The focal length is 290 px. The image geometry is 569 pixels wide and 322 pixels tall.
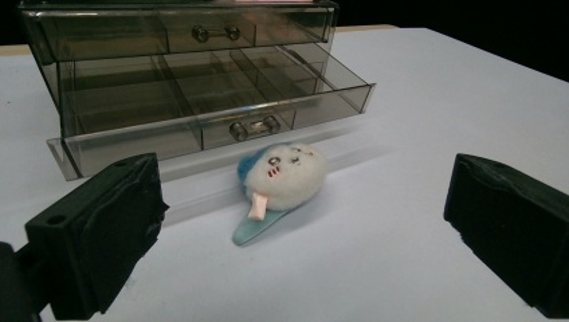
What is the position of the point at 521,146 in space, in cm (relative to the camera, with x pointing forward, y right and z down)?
(31.3, 25.6, -1.6)

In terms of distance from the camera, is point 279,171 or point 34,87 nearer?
point 279,171

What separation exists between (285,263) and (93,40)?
19.1 centimetres

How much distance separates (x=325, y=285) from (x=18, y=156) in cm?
24.1

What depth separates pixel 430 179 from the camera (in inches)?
9.92

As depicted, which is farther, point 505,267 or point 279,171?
point 279,171

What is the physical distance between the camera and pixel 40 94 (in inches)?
11.12

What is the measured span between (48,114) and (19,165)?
7.1cm

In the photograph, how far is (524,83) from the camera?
46.5 centimetres

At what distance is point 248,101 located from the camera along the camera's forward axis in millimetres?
254

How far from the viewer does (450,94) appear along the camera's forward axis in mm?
395

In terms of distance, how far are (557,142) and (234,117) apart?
14.59 inches

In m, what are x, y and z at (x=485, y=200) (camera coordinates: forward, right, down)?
(0.075, 0.052, 0.010)

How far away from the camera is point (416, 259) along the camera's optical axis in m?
0.188

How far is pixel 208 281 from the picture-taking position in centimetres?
16.2

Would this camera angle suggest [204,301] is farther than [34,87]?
No

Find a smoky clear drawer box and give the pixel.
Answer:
(187, 74)

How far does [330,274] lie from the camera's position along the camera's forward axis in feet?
0.568
